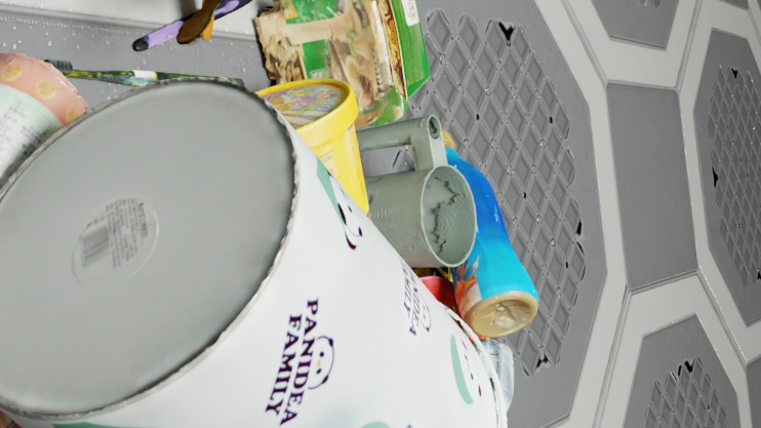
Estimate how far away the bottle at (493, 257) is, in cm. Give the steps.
Opposite edges: (443, 131), (527, 325)
True span across the view ~ 18.9 cm
Span in pixels = sqrt((527 - 443)**2 + (325 - 131)**2) = 211 px
Focal length ~ 940 px
Depth = focal length * true span / span in pixels = 940 * 18.9 / 211 = 84.2 cm
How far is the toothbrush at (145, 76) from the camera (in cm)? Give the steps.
Opposite edges: (54, 66), (245, 85)
True span across the view ~ 13.4 cm
Span in pixels = sqrt((245 - 54)**2 + (85 - 66)**2) = 192 px
Depth = focal length * true span / span in pixels = 940 * 13.4 / 192 = 65.6 cm
